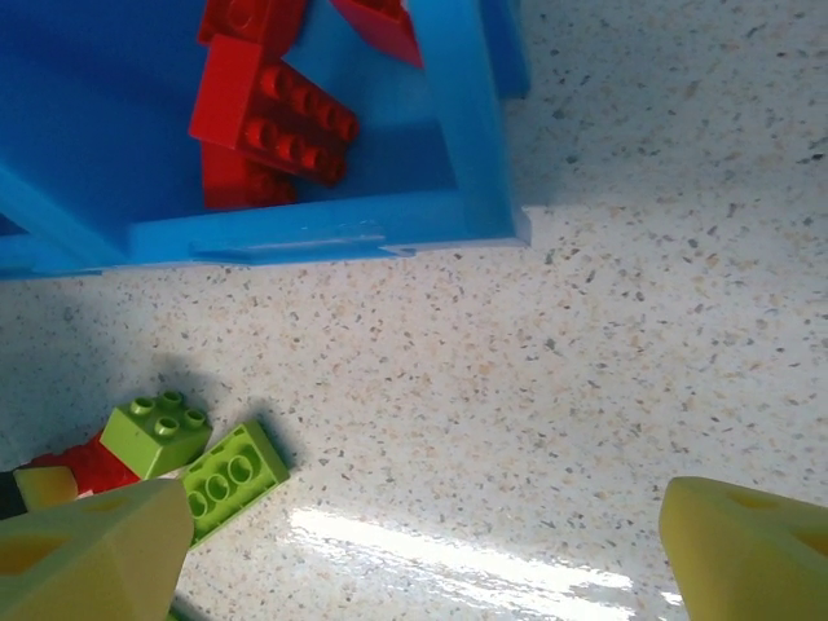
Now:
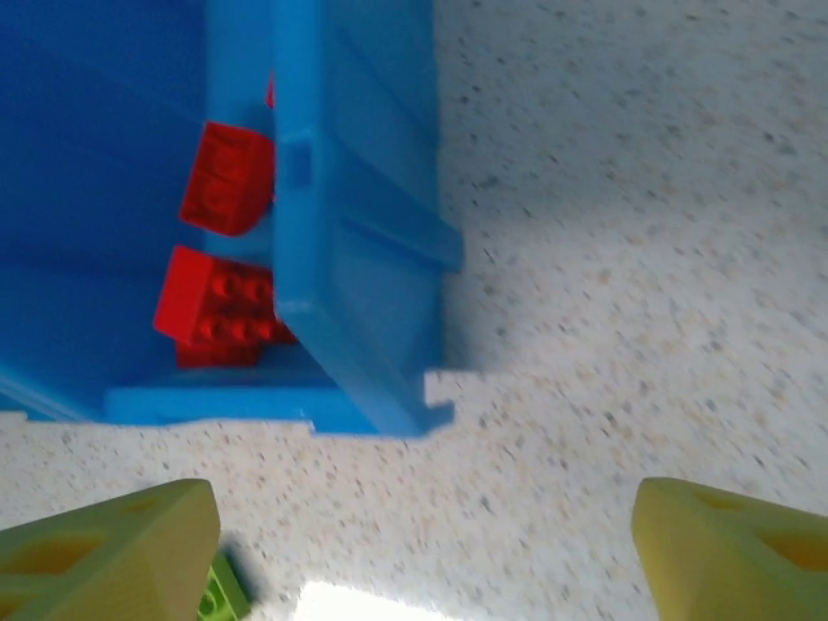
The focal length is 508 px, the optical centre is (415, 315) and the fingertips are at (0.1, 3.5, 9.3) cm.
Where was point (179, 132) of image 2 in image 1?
out of view
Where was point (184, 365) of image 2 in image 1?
[213, 205]
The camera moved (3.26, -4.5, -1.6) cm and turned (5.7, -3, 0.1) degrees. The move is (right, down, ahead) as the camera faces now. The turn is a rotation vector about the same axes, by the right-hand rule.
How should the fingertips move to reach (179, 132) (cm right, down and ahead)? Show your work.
In image 1: out of view, so can't triangulate
Depth by eye ~ 24.4 cm
Right of the camera ~ -11.5 cm
Down from the camera ~ -8.9 cm
From the fingertips = (right, down, depth) - fingertips = (-11.5, -8.9, 24.4) - (0.1, 3.5, 9.3) = (-11.6, -12.4, 15.1) cm
Is that point where the fingertips would close? no
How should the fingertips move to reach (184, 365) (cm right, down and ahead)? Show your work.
In image 1: (213, 205)
Lens distortion: small
Corrected for the turn = (213, 205) rotated by (-5.7, 3, -0.1) degrees = (246, 259)
Shift in y = 259 - 365 = -106 px
Pixels from centre = 259 - 315 = -56 px
Depth = (focal length * move down - pixels from centre * move ahead) / shift = (508 * (-4.5) - (-56) * (-1.6)) / (-106) = (-2286 - 89.6) / (-106) = -2375.6 / (-106) = 22.4 cm
Right of the camera = (x - centre x) * depth / focal length = (184 - 415) * 22.4 / 508 = -10.2 cm
Down from the camera = (y - centre y) * depth / focal length = (365 - 315) * 22.4 / 508 = 2.2 cm
From the fingertips = (right, down, depth) - fingertips = (-10.2, 2.2, 22.4) - (0.1, 3.5, 9.3) = (-10.3, -1.3, 13.1) cm
Is that point where the fingertips would close? no
